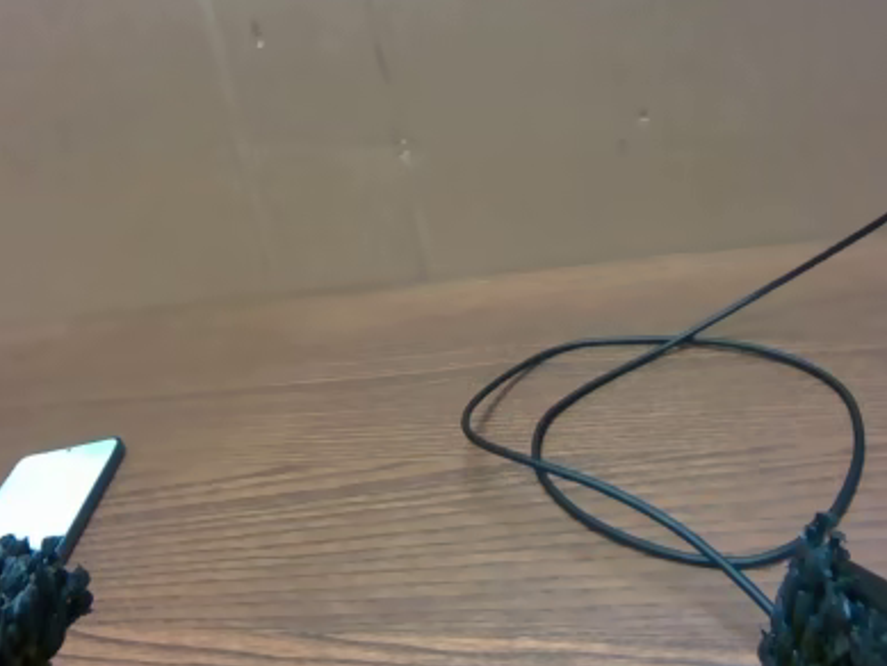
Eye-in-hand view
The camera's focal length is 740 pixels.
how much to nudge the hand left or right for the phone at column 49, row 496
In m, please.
Left: 0.234 metres
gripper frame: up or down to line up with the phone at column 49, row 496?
Down
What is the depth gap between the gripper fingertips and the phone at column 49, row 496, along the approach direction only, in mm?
293 millimetres
